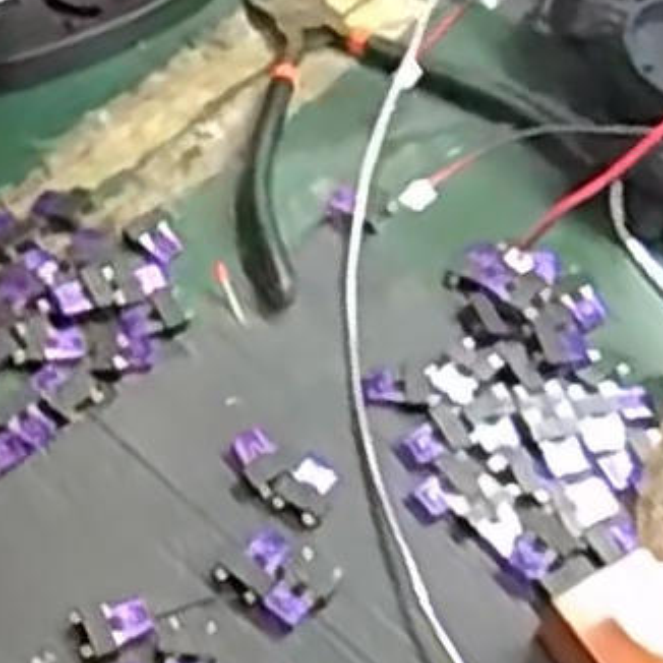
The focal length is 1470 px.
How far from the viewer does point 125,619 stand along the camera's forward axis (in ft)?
1.331

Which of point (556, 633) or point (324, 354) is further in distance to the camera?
point (324, 354)

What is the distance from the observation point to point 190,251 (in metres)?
0.483

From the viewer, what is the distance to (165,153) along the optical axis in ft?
1.680

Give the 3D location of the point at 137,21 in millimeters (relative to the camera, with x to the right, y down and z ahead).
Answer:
(-72, -115, 536)

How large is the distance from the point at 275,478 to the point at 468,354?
75 millimetres

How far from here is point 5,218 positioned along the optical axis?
1.596 feet

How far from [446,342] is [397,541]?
69 mm

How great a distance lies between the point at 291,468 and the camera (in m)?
0.435

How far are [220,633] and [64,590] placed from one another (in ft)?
0.148

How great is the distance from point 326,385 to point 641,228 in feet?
0.397

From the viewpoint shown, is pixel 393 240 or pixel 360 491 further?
pixel 393 240

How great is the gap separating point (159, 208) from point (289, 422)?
0.315 feet

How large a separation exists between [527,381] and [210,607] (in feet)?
0.394

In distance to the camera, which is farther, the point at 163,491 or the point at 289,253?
the point at 289,253

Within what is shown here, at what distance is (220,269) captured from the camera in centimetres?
47.8

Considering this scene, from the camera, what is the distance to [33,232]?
1.583 ft

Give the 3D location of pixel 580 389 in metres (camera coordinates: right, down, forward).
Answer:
(0.076, 0.017, 0.457)

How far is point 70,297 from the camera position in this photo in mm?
464

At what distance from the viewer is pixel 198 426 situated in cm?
44.4

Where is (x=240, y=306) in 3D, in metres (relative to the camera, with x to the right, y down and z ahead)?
(-0.029, -0.008, 0.471)
